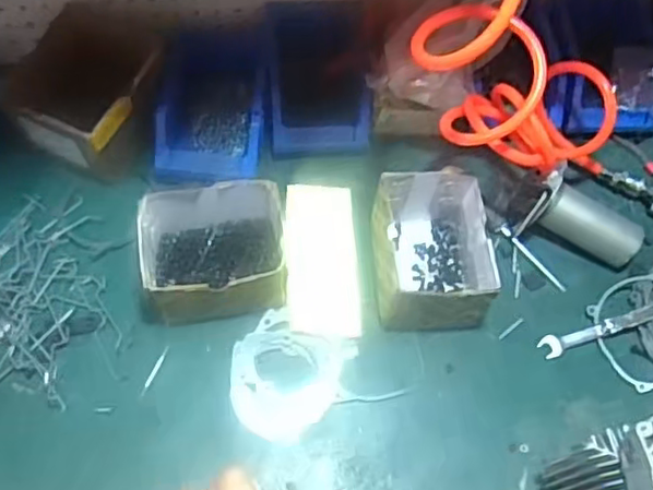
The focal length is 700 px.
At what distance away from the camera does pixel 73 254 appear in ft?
2.517

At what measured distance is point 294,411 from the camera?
0.707 metres

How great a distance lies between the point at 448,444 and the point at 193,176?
1.334ft

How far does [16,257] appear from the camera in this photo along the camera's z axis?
75.4 centimetres

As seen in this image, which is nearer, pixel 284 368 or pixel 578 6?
pixel 284 368

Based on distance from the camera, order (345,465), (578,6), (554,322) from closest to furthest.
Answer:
(345,465), (554,322), (578,6)

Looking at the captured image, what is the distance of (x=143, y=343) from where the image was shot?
0.730 metres

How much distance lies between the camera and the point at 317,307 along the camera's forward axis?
755mm

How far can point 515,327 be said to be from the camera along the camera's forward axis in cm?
76.6

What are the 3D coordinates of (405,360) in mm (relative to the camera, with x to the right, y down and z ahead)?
(83, 122, 735)

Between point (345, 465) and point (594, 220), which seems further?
point (594, 220)

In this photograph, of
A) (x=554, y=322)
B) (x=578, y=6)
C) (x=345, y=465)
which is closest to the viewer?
(x=345, y=465)

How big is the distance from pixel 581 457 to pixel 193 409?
364 millimetres

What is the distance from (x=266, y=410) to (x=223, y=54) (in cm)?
43.8

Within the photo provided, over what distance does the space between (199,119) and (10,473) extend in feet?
1.474

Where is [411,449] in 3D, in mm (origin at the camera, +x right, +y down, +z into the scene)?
(84, 204, 700)

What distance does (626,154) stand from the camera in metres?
0.861

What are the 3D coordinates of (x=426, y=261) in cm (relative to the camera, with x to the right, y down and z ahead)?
(11.2, 1.8, 78.9)

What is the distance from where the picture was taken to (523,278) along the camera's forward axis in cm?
79.3

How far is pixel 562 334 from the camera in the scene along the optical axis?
2.502 feet

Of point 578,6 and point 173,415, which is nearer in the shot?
point 173,415

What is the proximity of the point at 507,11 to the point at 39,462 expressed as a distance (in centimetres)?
58.9

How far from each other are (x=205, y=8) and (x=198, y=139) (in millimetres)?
157
